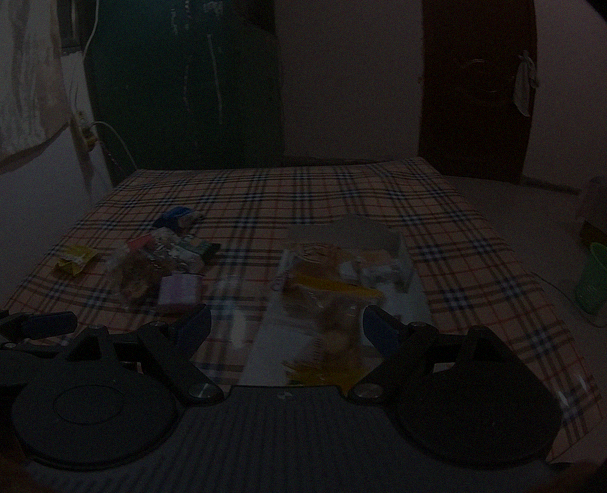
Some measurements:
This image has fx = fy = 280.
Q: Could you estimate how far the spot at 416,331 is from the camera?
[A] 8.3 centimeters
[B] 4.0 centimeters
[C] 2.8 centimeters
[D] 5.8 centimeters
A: A
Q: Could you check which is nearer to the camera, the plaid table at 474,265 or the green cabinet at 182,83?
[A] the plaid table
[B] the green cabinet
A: A
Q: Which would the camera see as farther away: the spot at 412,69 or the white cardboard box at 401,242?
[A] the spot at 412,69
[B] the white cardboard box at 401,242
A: A
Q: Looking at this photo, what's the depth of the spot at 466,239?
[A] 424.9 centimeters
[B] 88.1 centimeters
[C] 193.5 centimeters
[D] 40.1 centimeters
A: D
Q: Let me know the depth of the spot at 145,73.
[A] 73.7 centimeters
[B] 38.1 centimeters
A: A
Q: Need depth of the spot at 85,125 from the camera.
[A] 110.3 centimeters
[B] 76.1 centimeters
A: B
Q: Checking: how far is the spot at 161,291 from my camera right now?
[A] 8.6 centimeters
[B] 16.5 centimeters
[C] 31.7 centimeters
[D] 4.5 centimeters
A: C
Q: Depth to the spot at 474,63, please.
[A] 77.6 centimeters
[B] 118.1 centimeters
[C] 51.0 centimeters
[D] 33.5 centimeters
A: B
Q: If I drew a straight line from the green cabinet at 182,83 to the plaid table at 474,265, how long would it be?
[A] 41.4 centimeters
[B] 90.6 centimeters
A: B
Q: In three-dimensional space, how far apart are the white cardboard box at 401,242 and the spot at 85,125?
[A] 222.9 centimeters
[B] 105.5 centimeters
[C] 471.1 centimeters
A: B
